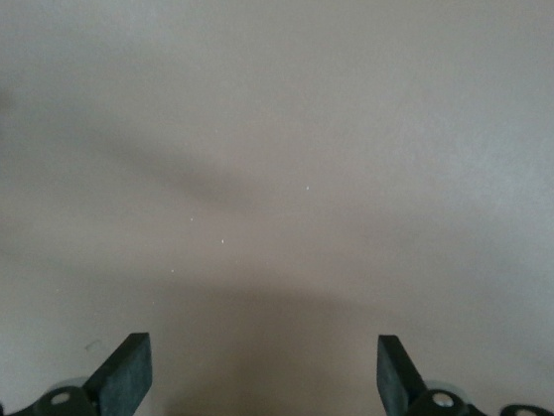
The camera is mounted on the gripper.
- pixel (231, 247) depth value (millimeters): 373
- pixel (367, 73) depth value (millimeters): 328
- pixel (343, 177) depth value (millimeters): 352
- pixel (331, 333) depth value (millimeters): 394
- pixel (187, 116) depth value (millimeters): 342
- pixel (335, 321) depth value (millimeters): 390
